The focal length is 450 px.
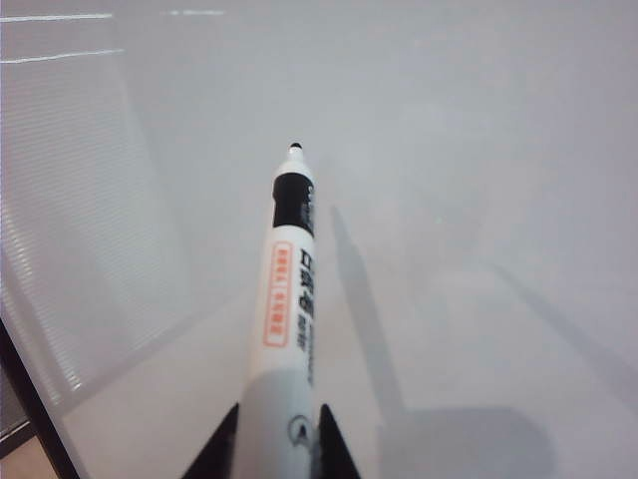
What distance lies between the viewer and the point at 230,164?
10.35 inches

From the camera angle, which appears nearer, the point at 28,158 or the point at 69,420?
the point at 28,158

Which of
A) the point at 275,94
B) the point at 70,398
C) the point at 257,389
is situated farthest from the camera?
the point at 70,398

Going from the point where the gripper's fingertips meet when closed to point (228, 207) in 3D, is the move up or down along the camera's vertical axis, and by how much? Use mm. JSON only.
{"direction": "up", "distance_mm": 56}

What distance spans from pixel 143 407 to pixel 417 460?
320 mm

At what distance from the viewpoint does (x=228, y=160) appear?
263 mm

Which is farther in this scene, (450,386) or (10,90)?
(10,90)

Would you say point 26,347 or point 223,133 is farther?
point 26,347

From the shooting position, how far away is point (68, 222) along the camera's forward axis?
0.397 metres

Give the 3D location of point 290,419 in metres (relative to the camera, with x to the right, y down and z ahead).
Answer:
(-0.006, 0.034, 0.085)

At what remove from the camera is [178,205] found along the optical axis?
0.306 metres

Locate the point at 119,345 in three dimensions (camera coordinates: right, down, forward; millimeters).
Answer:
(-201, 105, 446)

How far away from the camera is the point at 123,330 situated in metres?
0.427

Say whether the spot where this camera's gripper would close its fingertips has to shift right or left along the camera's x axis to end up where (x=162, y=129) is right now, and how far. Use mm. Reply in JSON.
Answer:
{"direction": "left", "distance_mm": 92}

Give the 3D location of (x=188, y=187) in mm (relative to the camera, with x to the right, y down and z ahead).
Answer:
(-87, -33, 292)

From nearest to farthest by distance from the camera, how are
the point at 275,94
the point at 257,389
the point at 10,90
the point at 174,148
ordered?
the point at 257,389
the point at 275,94
the point at 174,148
the point at 10,90

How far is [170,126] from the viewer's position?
0.279 meters

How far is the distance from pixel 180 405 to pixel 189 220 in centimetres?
21.0

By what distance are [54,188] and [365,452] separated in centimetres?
32.5

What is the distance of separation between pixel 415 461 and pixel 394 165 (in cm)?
18.3

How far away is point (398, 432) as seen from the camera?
27.3 cm

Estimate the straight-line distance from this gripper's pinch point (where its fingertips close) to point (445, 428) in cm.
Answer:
18.5

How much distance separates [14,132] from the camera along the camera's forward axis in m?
0.382

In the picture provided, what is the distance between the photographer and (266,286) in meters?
0.107

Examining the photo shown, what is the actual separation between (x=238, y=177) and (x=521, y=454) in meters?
0.210

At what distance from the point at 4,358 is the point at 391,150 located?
0.671 meters

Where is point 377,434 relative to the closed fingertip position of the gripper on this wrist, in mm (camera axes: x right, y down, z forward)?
(42, 85, 188)
